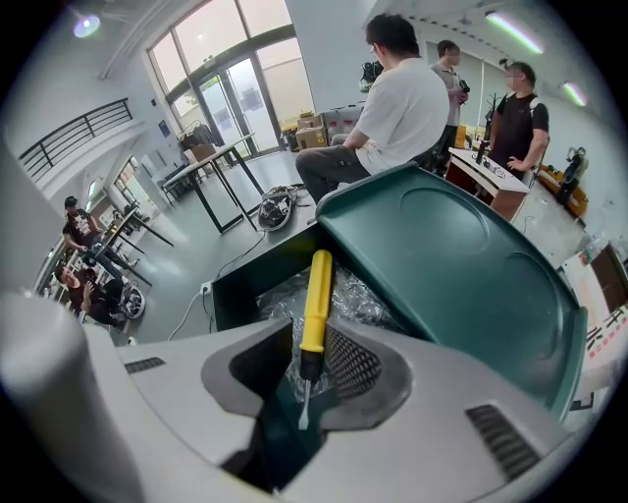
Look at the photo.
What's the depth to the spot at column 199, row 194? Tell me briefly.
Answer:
The spot at column 199, row 194 sits 118.2cm from the camera.
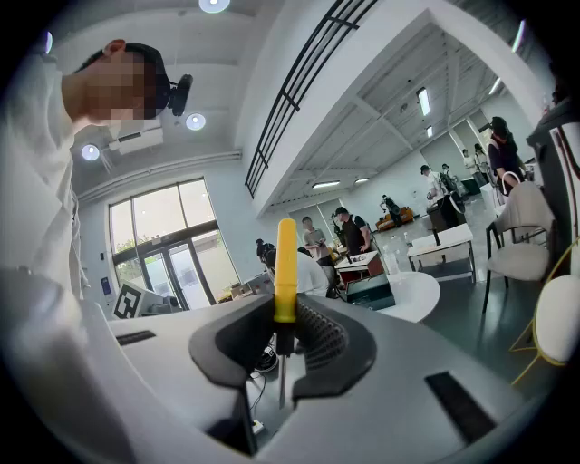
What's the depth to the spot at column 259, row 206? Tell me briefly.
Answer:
The spot at column 259, row 206 sits 402.9cm from the camera.
